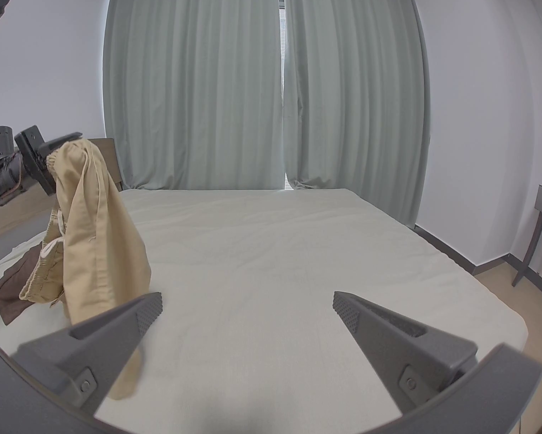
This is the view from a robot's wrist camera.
Need depth of the spot at pixel (149, 161) from the camera.
Answer: 127.6 centimeters
The spot at pixel (292, 247) vs the spot at pixel (342, 58): is the first one nearer the camera? (yes/no)
Answer: Yes
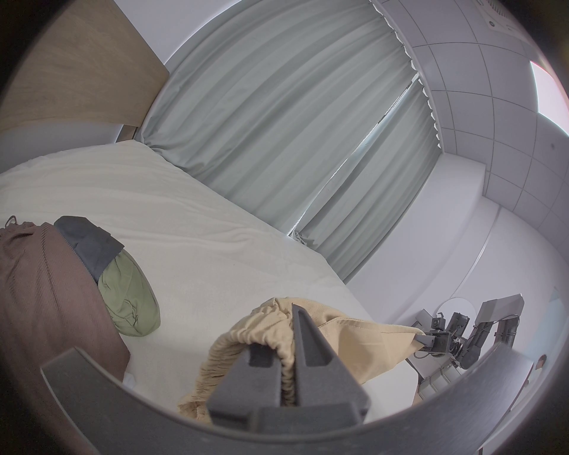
Need depth of the spot at pixel (325, 263) from the camera.
Answer: 149.4 centimeters
The spot at pixel (402, 211) vs the spot at pixel (203, 145): is the first one nearer the camera? (yes/no)
Answer: No
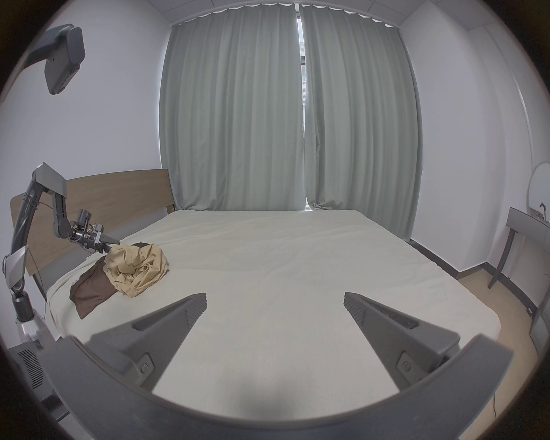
Need depth of the spot at pixel (351, 157) from the camera.
Answer: 127.1 centimeters
The spot at pixel (140, 176) vs the spot at pixel (293, 274): is the first one nearer the camera? (yes/no)
Answer: No
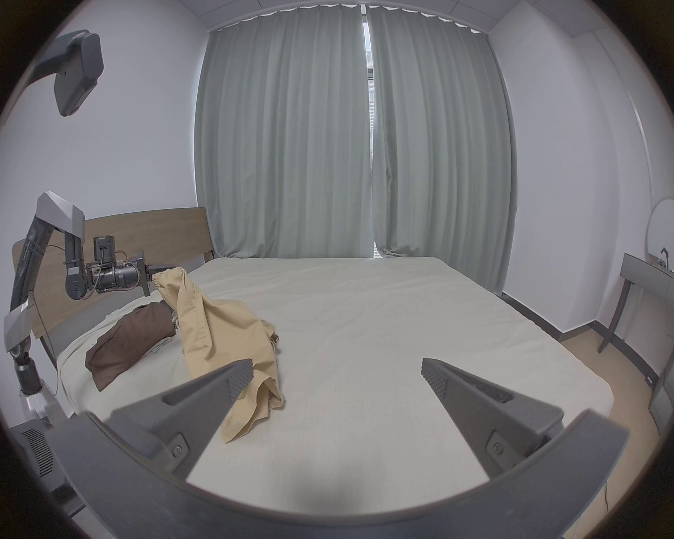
Need depth of the spot at pixel (365, 312) from the camera.
Answer: 66.8 centimeters
The spot at pixel (249, 264) vs the spot at pixel (331, 407): is the first one nearer the camera? (yes/no)
Answer: No
